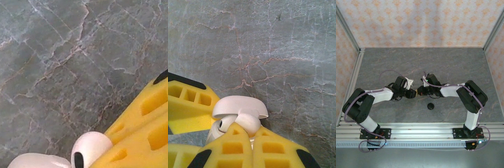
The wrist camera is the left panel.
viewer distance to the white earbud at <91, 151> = 8.6 cm
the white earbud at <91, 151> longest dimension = 1.4 cm
